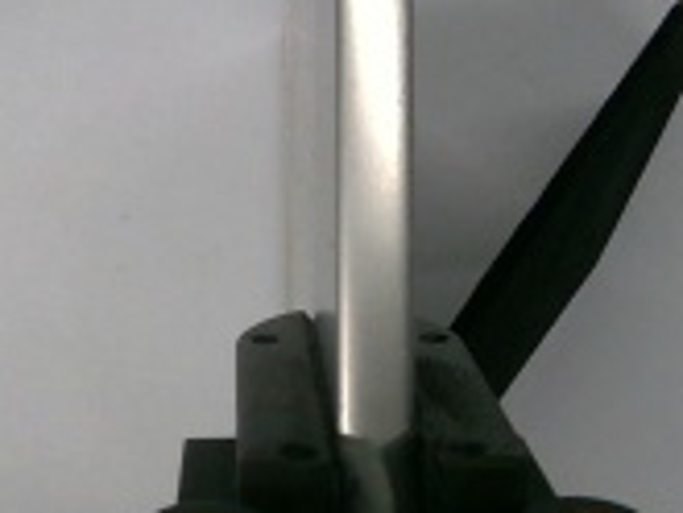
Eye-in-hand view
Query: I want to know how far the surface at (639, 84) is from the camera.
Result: ~220 millimetres
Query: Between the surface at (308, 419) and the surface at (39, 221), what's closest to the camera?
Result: the surface at (308, 419)
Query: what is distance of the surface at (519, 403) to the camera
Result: ~226 millimetres
